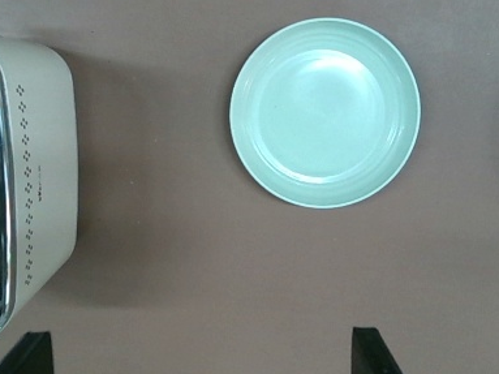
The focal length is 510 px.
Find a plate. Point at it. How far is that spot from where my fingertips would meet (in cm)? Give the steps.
Where the fingertips would meet: pixel (205, 341), depth ≈ 16.4 cm
Plate: pixel (325, 102), depth ≈ 54.3 cm
Ahead = object depth − fingertip depth = 54.3 − 16.4 = 37.9 cm
Right of the fingertips ≈ 10.4 cm
Down from the fingertips ≈ -11.4 cm
Distance = √(ahead² + right² + down²) = √(37.9² + 10.4² + (-11.4)²) = 40.9 cm
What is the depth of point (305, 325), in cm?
58.4
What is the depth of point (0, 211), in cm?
38.2
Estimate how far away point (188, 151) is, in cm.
55.6
